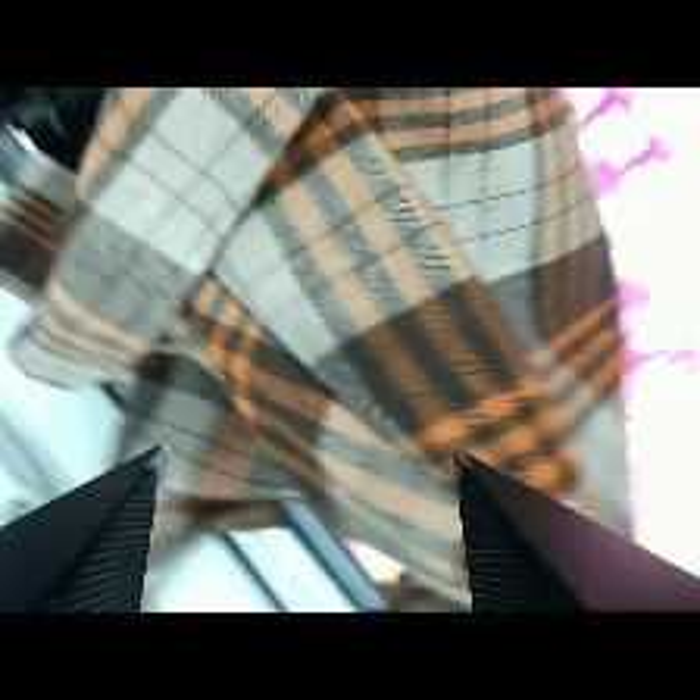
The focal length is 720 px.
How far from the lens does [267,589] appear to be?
52.0 cm

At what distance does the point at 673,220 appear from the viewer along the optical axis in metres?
0.48

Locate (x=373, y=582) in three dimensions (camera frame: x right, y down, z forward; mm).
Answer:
(49, 137, 504)

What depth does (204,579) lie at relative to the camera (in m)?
0.53

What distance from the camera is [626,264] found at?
0.49 meters

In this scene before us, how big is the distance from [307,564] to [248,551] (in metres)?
0.04

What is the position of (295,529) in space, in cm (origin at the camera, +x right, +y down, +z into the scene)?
(-0.6, 10.2, 51.7)

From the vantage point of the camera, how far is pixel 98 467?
55.8 centimetres

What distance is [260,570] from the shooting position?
522 mm

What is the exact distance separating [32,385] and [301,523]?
0.803 feet

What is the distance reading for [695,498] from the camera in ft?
1.55

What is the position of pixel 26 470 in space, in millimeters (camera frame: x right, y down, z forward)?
(-220, 65, 569)

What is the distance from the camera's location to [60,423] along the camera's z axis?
22.32 inches

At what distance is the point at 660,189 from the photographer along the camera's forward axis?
0.49 m
